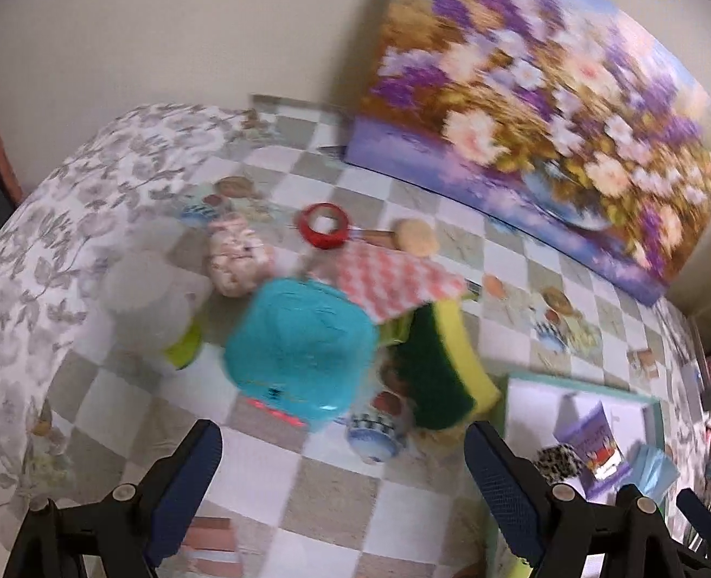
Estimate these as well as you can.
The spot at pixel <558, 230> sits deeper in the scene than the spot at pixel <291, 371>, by 0.241 meters.
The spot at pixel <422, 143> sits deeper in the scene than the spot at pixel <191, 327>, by 0.176 meters.
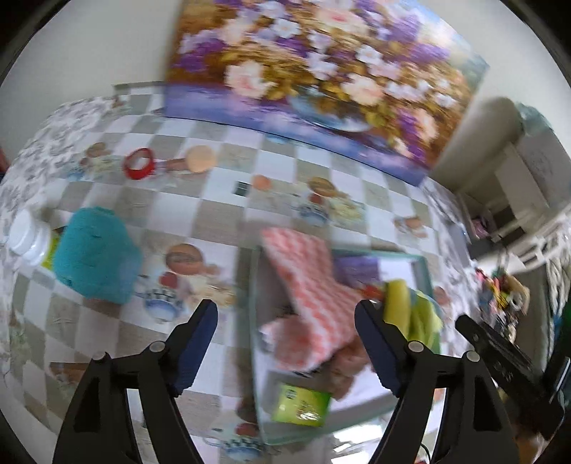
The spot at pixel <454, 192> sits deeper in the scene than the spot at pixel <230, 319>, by 0.318 meters.
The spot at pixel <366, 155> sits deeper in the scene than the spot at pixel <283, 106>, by 0.071 meters.
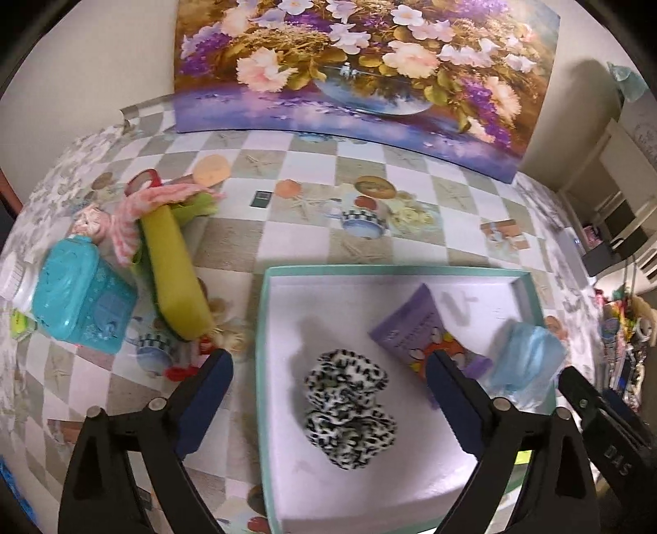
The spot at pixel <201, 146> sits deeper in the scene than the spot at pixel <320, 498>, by 0.154 meters.
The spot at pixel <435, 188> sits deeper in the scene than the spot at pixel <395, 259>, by 0.054 meters.
